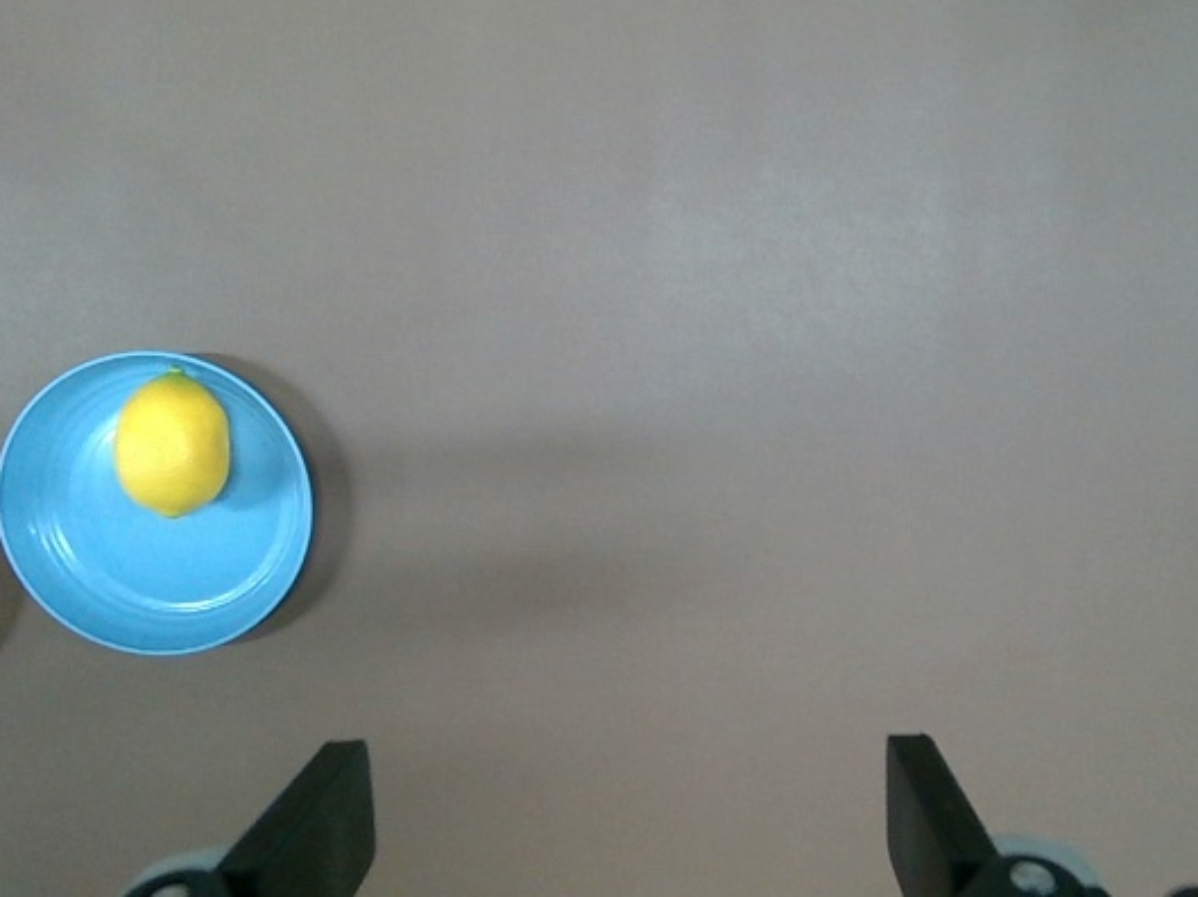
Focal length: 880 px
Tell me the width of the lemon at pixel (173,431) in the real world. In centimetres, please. That'd be about 7.2 centimetres.
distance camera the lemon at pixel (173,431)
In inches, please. That's 20.5 inches.
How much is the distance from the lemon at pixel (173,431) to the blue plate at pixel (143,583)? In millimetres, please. roughly 128 millimetres
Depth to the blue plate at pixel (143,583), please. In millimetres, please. Roughly 577 millimetres.
